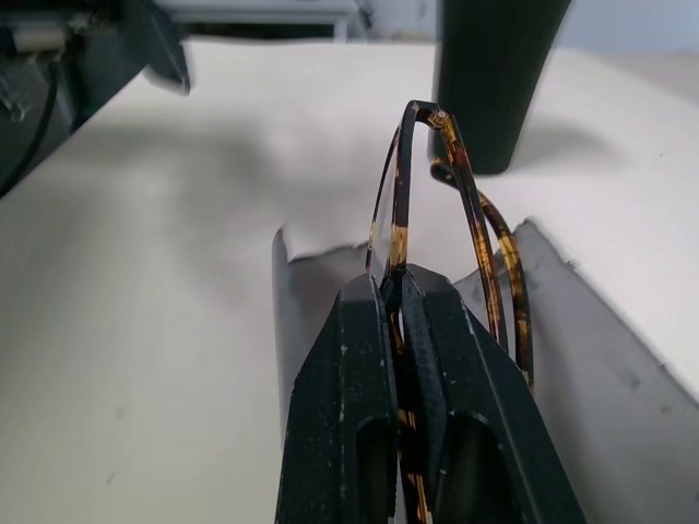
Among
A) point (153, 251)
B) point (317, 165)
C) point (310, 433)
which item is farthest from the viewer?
point (317, 165)

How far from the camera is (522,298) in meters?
0.109

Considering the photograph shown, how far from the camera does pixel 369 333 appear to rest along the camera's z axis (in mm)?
69

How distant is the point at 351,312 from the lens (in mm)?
73

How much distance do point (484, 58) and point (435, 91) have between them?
0.046m

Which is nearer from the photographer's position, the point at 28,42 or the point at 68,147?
the point at 28,42

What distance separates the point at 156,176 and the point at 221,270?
11.7 centimetres

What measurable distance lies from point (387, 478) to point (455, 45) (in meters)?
0.258

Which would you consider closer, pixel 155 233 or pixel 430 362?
pixel 430 362

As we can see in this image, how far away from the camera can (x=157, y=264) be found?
0.706 feet

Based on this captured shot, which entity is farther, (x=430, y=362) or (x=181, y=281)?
(x=181, y=281)

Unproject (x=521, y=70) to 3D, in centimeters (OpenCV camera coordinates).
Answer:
(10.2, -11.1, 25.4)

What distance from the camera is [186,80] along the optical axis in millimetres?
160

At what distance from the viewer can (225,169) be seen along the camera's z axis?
0.974ft

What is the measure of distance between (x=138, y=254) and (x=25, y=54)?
98mm

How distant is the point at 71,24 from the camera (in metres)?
0.181

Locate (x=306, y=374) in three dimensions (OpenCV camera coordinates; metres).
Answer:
(-0.006, 0.018, 0.066)

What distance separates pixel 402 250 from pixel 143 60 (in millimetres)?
148

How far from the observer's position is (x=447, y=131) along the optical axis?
0.109 meters

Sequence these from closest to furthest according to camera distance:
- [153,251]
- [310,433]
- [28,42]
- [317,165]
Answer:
[310,433] → [28,42] → [153,251] → [317,165]

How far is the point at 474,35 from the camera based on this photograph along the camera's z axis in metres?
0.244

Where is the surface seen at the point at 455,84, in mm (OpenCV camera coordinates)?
(68, -109, 269)

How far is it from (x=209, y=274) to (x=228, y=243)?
0.026 meters
